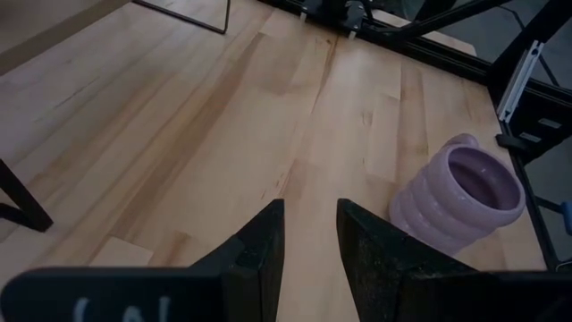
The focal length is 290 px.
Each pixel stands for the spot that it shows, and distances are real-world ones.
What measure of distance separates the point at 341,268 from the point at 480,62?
0.59 meters

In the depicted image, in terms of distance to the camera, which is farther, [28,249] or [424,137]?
[424,137]

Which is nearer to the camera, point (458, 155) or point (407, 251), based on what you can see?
point (407, 251)

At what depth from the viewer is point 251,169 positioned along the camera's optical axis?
0.34 m

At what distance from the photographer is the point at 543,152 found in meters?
0.65

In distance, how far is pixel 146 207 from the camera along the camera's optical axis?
27.8 centimetres

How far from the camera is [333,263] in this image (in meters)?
0.29

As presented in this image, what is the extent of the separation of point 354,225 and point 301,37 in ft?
1.75

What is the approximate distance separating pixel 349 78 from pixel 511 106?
0.32 m

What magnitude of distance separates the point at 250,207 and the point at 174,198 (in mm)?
77

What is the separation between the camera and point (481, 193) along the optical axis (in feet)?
0.97

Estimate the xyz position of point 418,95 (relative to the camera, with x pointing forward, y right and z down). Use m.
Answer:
(0.523, 0.237, -0.124)

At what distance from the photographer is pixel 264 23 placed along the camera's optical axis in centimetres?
54.6

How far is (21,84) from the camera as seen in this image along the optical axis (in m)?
0.33

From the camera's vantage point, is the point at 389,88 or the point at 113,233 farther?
the point at 389,88

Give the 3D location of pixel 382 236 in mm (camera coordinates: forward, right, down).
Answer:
(74, 24, 19)

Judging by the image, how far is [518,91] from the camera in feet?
1.78
